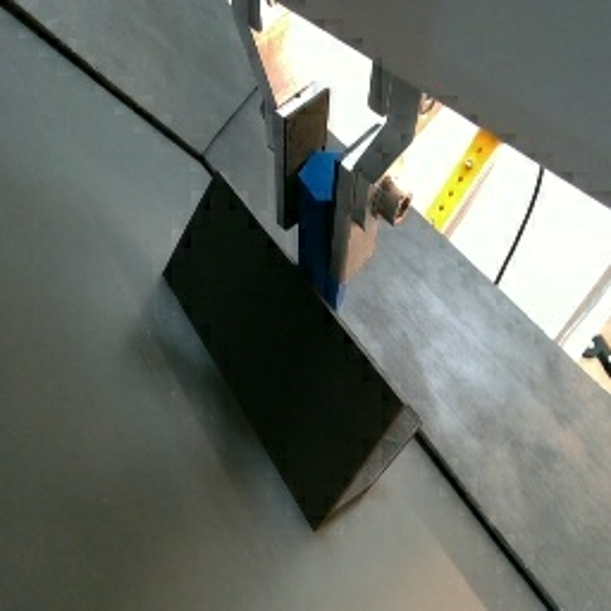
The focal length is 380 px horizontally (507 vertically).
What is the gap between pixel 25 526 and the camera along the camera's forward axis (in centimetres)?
7.0

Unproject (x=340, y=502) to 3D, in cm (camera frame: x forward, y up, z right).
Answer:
(14.1, -5.5, 1.6)

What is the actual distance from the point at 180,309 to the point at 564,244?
705 millimetres

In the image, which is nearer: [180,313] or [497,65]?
[497,65]

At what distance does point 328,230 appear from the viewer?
0.143 m

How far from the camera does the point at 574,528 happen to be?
0.312 metres

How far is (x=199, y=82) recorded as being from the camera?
0.501m

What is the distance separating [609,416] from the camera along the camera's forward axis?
0.372 m

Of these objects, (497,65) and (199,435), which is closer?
(497,65)

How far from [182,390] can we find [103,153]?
17.3cm

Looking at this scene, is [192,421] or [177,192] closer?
[192,421]

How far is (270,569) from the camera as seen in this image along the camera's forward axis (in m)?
0.108

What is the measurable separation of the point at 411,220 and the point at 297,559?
1.400ft

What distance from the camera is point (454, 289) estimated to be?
0.437 metres

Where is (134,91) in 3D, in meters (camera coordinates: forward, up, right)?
(0.412, 0.180, -0.182)

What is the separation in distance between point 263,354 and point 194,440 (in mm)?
43

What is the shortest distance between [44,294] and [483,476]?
0.341 meters

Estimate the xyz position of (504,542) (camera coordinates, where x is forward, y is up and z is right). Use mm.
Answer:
(303, -144, 169)

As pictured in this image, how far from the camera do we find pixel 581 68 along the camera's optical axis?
0.179ft

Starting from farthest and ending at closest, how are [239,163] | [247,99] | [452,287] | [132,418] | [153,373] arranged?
[247,99]
[239,163]
[452,287]
[153,373]
[132,418]

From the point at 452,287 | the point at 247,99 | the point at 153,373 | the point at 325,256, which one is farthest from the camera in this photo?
the point at 247,99

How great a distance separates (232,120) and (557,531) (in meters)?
0.537

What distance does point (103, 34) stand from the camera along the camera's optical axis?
37.9 centimetres
